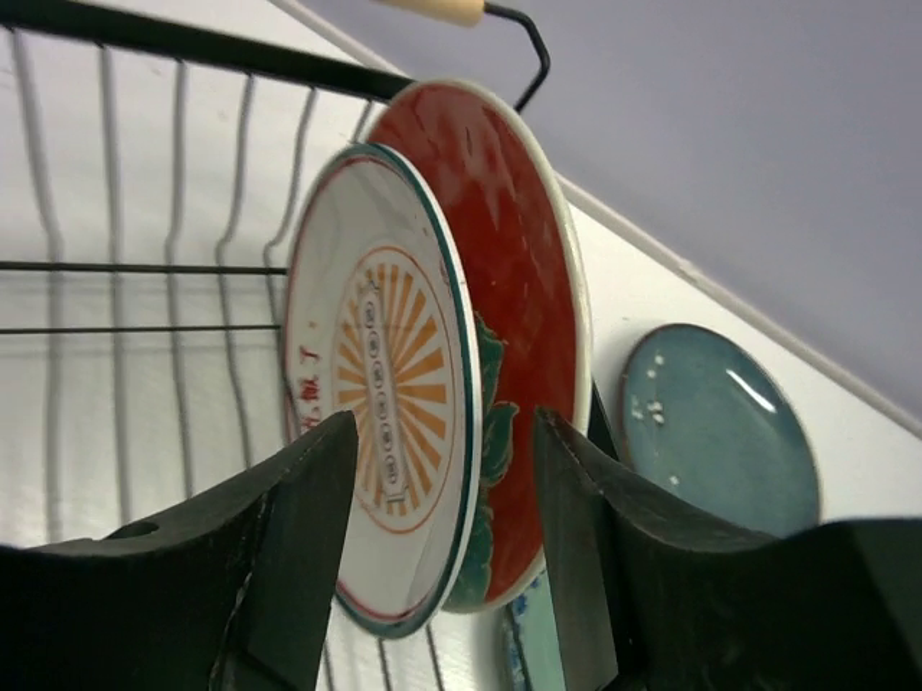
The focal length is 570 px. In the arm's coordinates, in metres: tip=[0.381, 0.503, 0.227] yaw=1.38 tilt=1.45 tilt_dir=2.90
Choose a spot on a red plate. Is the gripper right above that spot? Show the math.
Red plate: pixel (487, 173)
Where the gripper would land: (306, 565)
Error right in the image ≈ 0.009 m
Error up in the image ≈ 0.085 m
Image right, in the arm's axes = (cos(yaw), sin(yaw)) = (cos(1.38), sin(1.38)) = (0.190, 0.982)
Image up, in the arm's axes = (-sin(yaw), cos(yaw)) = (-0.982, 0.190)
Move = error right × image right + error up × image up = 0.009 × (0.190, 0.982) + 0.085 × (-0.982, 0.190) = (-0.082, 0.025) m
Target = tip + move = (0.381, 0.503) + (-0.082, 0.025) = (0.299, 0.528) m
Length of the move = √((-0.082)² + 0.025²) = 0.086 m
Lined up (within 0.02 m)? 0.086 ≥ 0.02, so no
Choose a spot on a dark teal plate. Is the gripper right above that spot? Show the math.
Dark teal plate: pixel (709, 428)
Where the gripper would land: (306, 565)
Error right in the image ≈ 0.310 m
Error up in the image ≈ 0.132 m
Image right, in the arm's axes = (cos(yaw), sin(yaw)) = (cos(1.38), sin(1.38)) = (0.190, 0.982)
Image up, in the arm's axes = (-sin(yaw), cos(yaw)) = (-0.982, 0.190)
Move = error right × image right + error up × image up = 0.310 × (0.190, 0.982) + 0.132 × (-0.982, 0.190) = (-0.071, 0.329) m
Target = tip + move = (0.381, 0.503) + (-0.071, 0.329) = (0.310, 0.832) m
Length of the move = √((-0.071)² + 0.329²) = 0.337 m
Lined up (within 0.02 m)? 0.337 ≥ 0.02, so no
